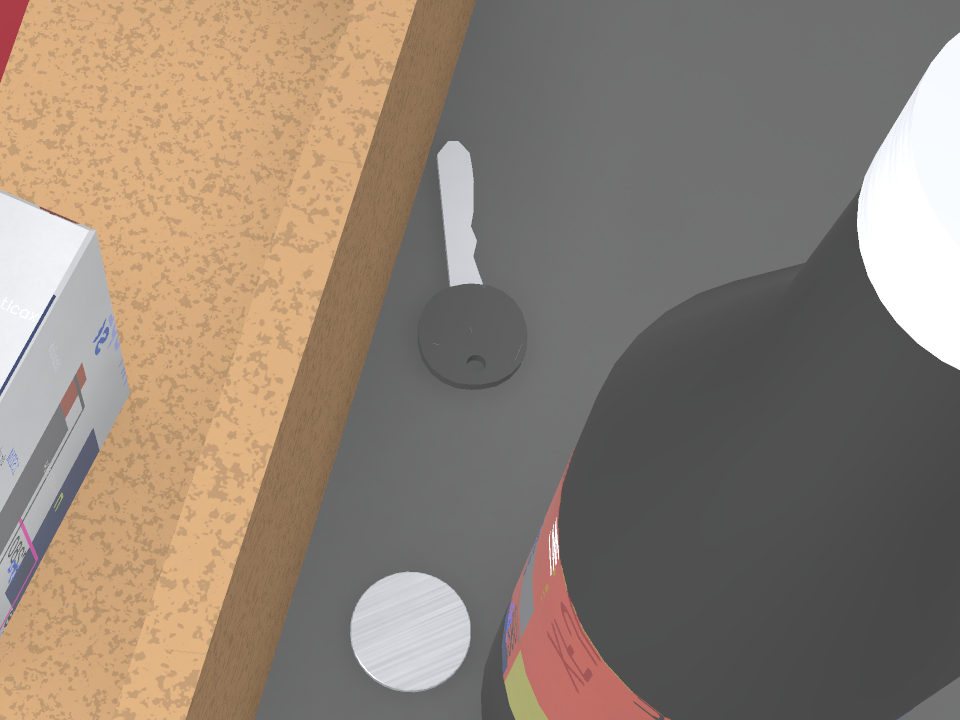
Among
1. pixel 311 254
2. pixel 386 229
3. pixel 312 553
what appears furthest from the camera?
pixel 312 553

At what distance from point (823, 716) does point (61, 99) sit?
0.238 metres

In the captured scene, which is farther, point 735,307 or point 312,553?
point 312,553

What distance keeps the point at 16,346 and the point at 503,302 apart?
0.406 feet

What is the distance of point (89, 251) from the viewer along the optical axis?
12.66 inches

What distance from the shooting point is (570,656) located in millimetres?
280

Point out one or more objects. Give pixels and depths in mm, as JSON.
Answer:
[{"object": "coin", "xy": [410, 631], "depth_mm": 380}]

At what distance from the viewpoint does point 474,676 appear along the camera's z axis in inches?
14.96

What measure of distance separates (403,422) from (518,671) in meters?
0.088

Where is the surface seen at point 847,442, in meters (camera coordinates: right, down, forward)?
(0.038, 0.008, 0.201)

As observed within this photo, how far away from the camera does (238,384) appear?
27.0 cm

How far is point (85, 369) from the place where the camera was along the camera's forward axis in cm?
35.0

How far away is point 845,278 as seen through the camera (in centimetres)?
18.7

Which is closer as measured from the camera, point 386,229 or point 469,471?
point 386,229

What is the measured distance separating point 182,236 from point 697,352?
19.6 cm

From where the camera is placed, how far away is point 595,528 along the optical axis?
0.247 m

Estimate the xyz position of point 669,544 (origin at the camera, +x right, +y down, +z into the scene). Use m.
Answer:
(0.023, 0.022, 0.234)

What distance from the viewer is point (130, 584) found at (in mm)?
377
